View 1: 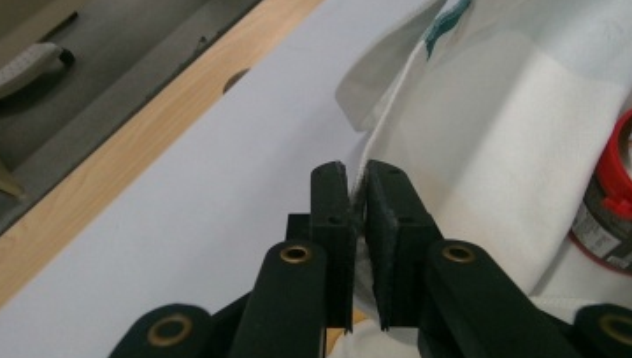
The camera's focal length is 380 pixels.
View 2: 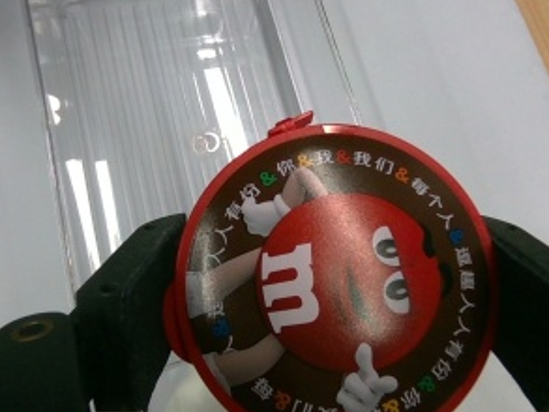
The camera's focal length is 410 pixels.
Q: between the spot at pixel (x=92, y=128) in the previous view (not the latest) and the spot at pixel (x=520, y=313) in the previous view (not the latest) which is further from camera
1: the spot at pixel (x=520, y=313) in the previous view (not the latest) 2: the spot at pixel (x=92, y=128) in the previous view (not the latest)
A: 2
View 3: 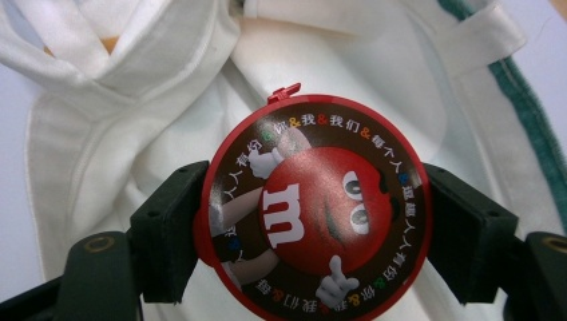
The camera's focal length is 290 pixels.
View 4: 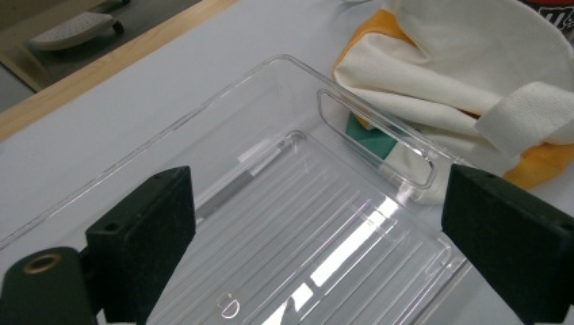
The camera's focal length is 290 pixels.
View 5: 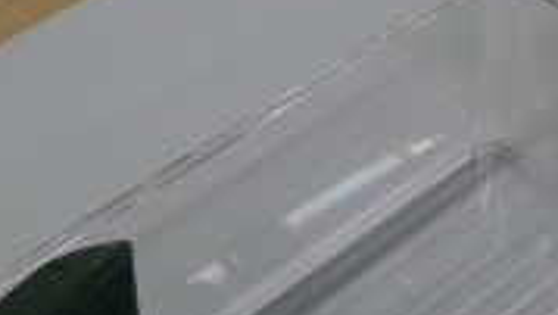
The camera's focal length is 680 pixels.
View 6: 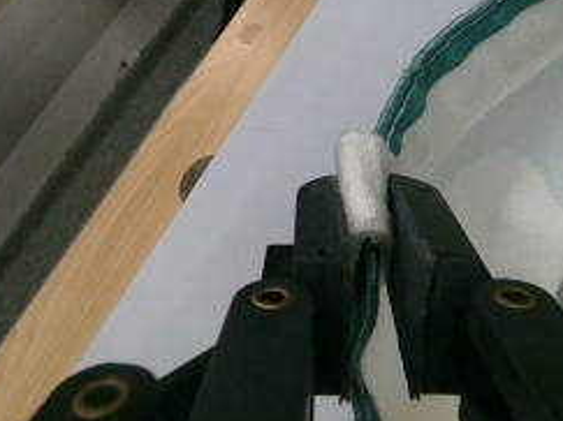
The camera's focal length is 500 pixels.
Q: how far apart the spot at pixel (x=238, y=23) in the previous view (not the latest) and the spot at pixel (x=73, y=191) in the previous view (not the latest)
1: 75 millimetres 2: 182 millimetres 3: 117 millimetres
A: 3
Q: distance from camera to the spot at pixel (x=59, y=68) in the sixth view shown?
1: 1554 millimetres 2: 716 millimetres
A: 1
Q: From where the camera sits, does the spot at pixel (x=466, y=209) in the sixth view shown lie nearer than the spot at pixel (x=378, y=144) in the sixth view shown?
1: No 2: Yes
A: 1
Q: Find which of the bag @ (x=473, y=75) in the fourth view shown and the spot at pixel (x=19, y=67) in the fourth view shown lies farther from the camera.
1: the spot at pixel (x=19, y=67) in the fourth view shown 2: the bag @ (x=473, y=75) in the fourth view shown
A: 1
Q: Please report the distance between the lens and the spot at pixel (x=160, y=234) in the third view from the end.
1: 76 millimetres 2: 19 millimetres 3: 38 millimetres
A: 1
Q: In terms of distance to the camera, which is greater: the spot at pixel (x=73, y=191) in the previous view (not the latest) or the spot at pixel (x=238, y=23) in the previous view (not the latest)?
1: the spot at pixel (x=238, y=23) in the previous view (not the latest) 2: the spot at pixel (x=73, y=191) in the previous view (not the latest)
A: 1
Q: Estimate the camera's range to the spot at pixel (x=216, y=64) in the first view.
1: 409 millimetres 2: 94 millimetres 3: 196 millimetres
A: 1
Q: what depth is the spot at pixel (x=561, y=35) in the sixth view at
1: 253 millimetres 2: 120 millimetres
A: 2
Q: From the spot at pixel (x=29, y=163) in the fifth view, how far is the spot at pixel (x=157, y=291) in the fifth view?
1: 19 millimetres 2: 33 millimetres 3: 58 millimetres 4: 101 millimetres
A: 4
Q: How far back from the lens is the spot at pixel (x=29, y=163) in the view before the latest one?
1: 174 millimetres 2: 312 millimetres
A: 2
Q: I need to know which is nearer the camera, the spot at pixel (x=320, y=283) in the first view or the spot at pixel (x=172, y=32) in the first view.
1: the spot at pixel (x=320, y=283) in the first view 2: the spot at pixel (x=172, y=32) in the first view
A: 1
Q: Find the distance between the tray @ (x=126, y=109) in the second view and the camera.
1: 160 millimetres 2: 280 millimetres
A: 2
